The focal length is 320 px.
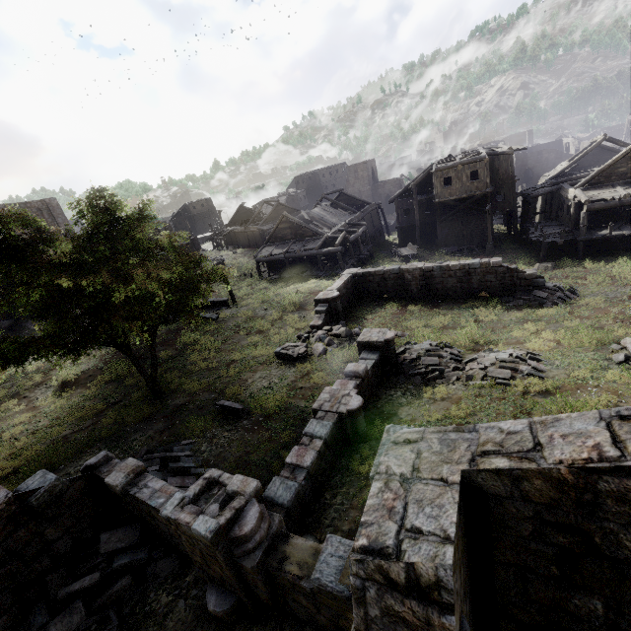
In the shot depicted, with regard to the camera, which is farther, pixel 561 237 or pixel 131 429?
pixel 561 237

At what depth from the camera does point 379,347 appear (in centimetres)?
1418

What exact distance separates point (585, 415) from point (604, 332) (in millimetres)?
14606

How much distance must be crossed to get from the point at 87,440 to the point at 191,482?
6482 millimetres

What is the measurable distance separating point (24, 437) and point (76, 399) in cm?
276

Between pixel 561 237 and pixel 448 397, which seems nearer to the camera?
pixel 448 397

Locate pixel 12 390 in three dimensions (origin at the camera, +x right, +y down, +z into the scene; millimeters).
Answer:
(-17522, 4359, 18234)

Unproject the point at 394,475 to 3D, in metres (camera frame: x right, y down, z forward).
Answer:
(0.72, 1.45, 2.86)

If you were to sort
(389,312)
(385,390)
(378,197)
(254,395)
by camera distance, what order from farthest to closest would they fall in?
(378,197) > (389,312) > (254,395) > (385,390)

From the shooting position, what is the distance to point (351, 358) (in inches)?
635

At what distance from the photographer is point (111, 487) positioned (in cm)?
802

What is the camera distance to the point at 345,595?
4.73 metres

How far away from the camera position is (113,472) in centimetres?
824

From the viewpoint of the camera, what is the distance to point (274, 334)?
21.4m

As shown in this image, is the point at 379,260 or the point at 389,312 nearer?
the point at 389,312

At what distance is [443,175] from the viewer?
30.8m

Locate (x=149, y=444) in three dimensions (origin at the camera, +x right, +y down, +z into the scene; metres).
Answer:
(-6.54, 5.06, 12.41)

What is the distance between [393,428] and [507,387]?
33.2 ft

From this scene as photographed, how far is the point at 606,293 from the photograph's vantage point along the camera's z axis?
1806 cm

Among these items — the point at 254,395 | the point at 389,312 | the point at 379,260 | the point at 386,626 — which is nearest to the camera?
the point at 386,626

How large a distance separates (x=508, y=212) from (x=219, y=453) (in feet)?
128

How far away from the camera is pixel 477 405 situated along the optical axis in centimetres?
1116

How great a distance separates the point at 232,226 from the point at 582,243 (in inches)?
1948
